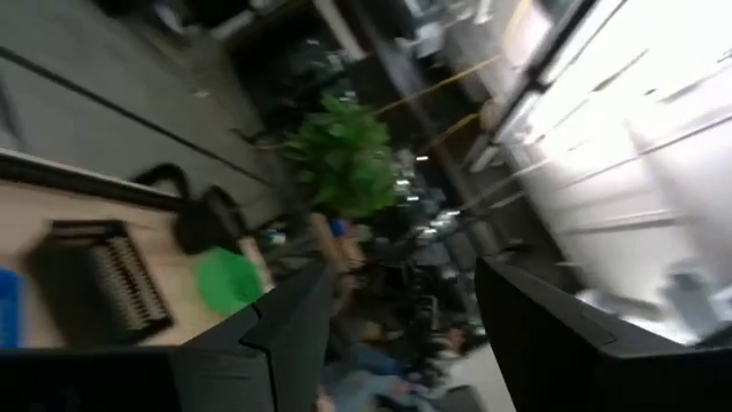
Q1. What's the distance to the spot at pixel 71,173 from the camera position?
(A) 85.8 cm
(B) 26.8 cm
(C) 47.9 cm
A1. (C) 47.9 cm

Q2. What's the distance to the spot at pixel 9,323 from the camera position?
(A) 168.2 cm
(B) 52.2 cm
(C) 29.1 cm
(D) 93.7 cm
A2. (C) 29.1 cm

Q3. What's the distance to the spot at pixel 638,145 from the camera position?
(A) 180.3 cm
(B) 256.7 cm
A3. (B) 256.7 cm

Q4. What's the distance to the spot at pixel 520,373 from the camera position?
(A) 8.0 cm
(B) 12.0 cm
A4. (A) 8.0 cm

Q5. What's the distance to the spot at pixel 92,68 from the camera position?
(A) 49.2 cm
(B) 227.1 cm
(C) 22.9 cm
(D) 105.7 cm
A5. (B) 227.1 cm

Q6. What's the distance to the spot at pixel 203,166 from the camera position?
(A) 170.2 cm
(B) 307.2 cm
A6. (B) 307.2 cm

